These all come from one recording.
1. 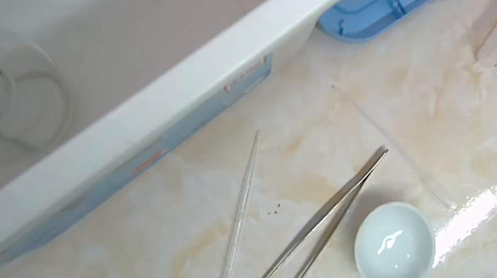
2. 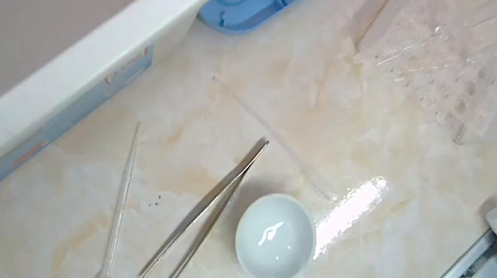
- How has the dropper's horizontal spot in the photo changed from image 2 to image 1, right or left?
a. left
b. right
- b
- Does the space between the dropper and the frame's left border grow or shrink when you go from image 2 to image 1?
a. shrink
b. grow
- b
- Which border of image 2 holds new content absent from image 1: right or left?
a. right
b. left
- a
